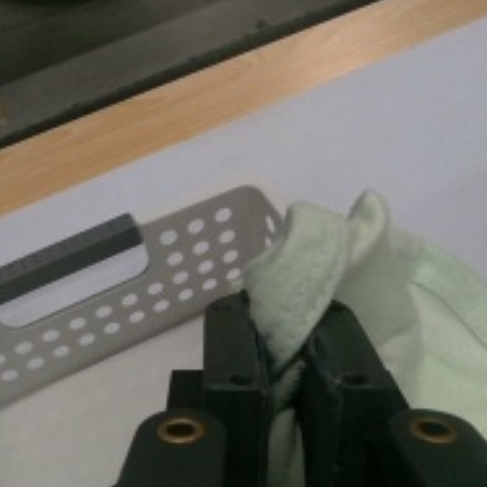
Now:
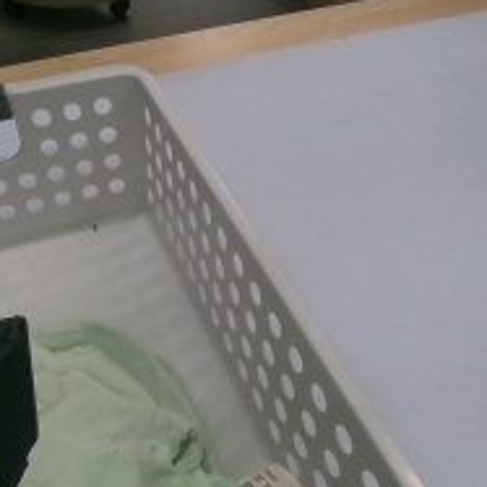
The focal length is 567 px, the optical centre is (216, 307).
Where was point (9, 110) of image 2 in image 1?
[139, 237]
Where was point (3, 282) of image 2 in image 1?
[144, 383]
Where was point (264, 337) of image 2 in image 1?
hidden
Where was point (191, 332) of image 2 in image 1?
hidden
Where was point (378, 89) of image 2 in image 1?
[460, 109]
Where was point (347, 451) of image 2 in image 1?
out of view
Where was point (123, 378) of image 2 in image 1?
hidden
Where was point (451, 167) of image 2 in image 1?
out of view
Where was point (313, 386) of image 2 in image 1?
out of view
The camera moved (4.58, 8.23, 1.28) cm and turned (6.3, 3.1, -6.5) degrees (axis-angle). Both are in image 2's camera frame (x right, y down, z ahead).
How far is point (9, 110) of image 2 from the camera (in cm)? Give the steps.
In image 1: (139, 237)
Lens distortion: small
Without the rotation = (139, 237) rotated by (-6.3, -3.1, 6.5) degrees = (113, 289)
Disparity in y = 289 - 110 = 179 px
Pixels from centre = 289 - 307 = -18 px
Depth = (focal length * move down - pixels from centre * move ahead) / disparity = (567 * 8.23 - (-18) * 1.28) / 179 = (4666.41 - (-23.04)) / 179 = 4689.45 / 179 = 26.2 cm
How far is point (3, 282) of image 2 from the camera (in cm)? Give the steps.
In image 1: (144, 383)
Lens distortion: small
Without the rotation = (144, 383) rotated by (-6.3, -3.1, 6.5) degrees = (99, 438)
Disparity in y = 438 - 282 = 156 px
Pixels from centre = 438 - 307 = 131 px
Depth = (focal length * move down - pixels from centre * move ahead) / disparity = (567 * 8.23 - 131 * 1.28) / 156 = (4666.41 - 167.68) / 156 = 4498.73 / 156 = 28.8 cm
